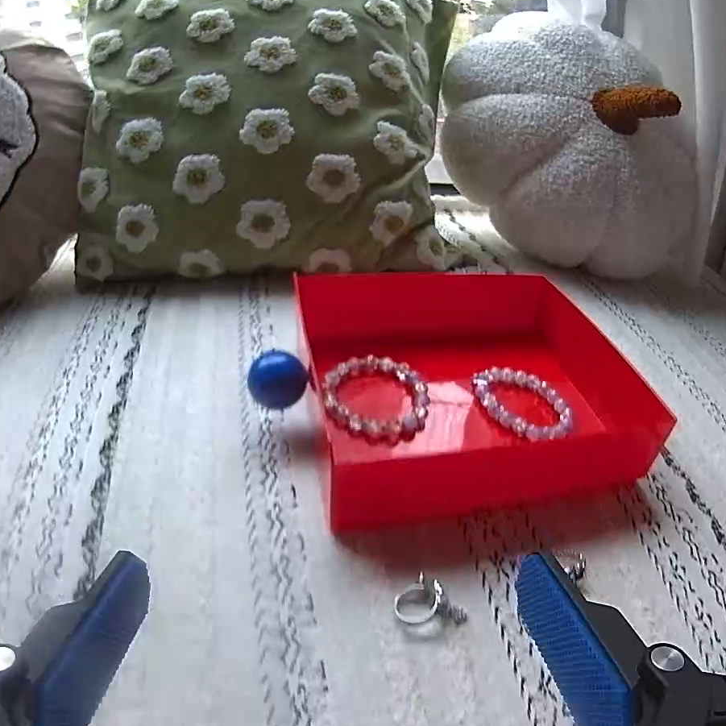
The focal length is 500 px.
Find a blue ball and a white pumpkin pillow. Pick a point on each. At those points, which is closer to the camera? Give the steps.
Blue ball: at (277, 379), depth: about 26.8 cm
White pumpkin pillow: at (570, 143), depth: about 39.6 cm
Depths: 26.8 < 39.6
Answer: blue ball
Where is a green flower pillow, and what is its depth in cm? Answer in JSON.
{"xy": [255, 126], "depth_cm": 37.2}
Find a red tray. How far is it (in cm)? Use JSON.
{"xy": [489, 486], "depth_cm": 23.1}
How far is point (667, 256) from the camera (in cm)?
45.6
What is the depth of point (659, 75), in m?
0.376
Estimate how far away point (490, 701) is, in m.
0.174
